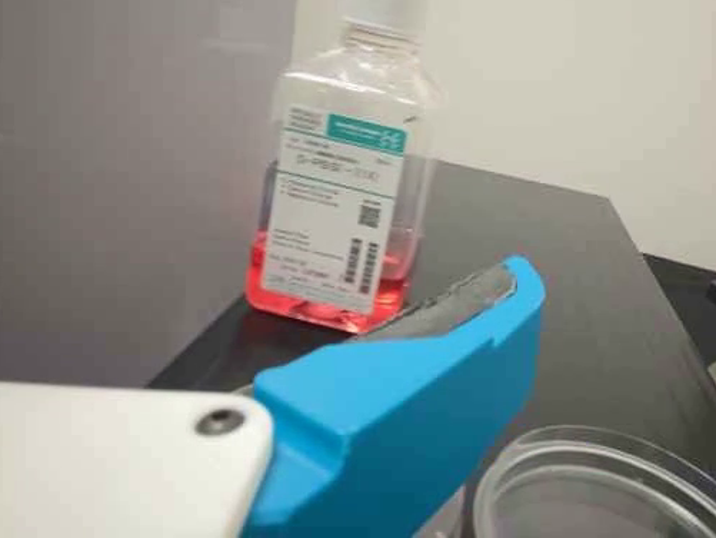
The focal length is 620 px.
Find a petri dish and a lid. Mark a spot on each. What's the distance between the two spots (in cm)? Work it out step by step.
Petri dish: pixel (573, 481), depth ≈ 23.2 cm
Lid: pixel (383, 2), depth ≈ 27.5 cm
Gap across the image ≈ 20.5 cm
Depth gap = 27.5 - 23.2 = 4.3 cm
Total distance = √(gap across the image² + depth gap²) = √(20.5² + 4.3²) = 20.9 cm
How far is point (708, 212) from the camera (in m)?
1.077
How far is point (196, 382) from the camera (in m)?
0.246
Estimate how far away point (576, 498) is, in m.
0.224
